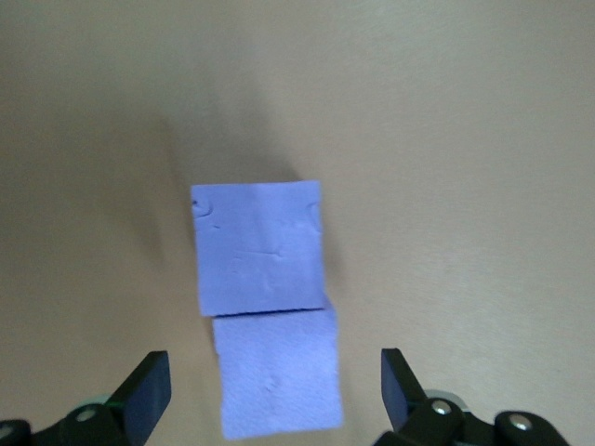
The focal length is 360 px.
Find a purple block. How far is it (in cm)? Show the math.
Location: (277, 357)
Opposite edges: (222, 378), (337, 369)
Size in pixels = sqrt((337 - 222)**2 + (378 - 369)**2) = 115 px
Physical size ~ 5.5 cm
Depth = focal length * physical size / size in pixels = 360 * 5.5 / 115 = 17.2 cm
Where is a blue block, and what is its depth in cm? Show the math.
Location: (258, 231)
Opposite edges: (255, 184), (261, 311)
Size in pixels = sqrt((261 - 255)**2 + (311 - 184)**2) = 127 px
Physical size ~ 5.9 cm
Depth = focal length * physical size / size in pixels = 360 * 5.9 / 127 = 16.7 cm
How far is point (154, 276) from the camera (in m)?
0.24
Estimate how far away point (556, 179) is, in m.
0.22
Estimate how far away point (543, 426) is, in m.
0.09
